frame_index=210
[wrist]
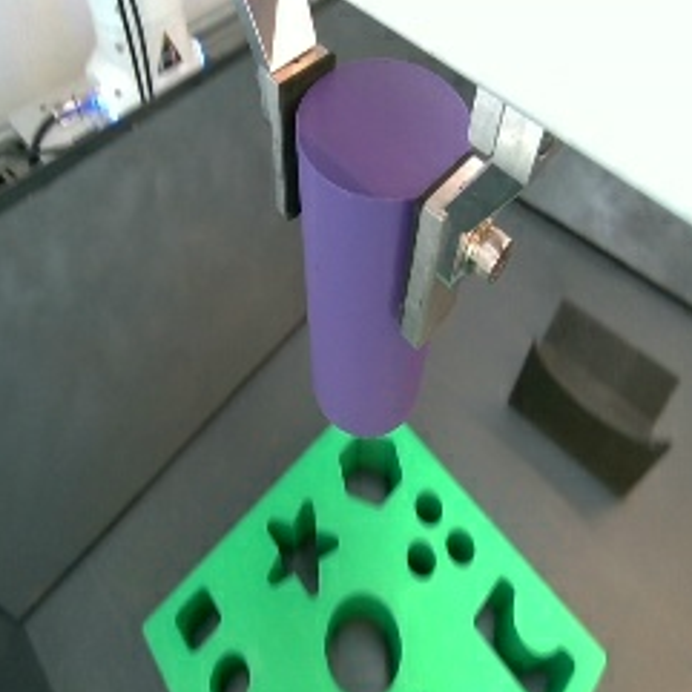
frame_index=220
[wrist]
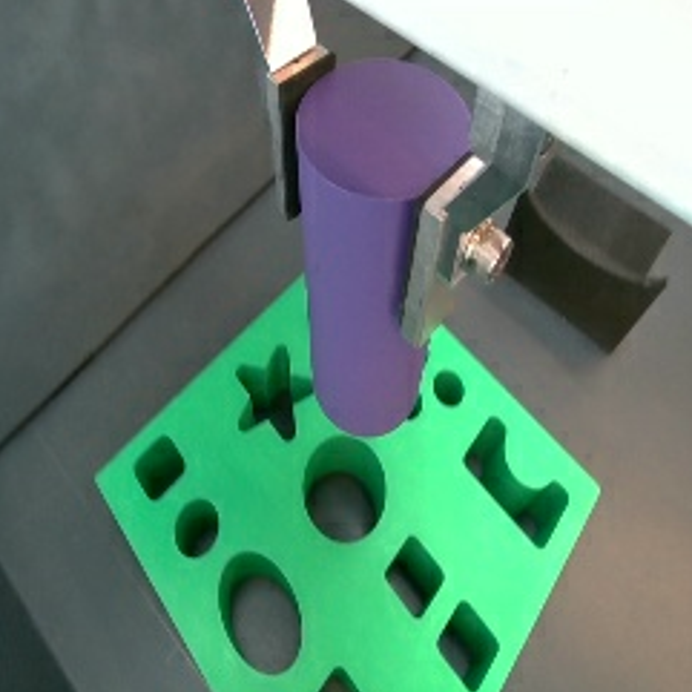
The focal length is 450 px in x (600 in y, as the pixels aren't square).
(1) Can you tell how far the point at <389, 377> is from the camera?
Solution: Approximately 171 millimetres.
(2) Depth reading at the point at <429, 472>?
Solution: Its depth is about 292 millimetres.
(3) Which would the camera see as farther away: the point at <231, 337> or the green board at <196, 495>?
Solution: The point at <231, 337> is the more distant one.
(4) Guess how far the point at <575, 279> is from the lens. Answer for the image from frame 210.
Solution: 549 millimetres or so.
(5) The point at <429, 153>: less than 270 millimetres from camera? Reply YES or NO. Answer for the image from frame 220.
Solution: YES.
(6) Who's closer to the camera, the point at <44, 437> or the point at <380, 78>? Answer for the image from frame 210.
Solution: The point at <380, 78>, it seems.
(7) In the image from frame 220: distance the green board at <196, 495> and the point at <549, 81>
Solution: About 260 millimetres apart.
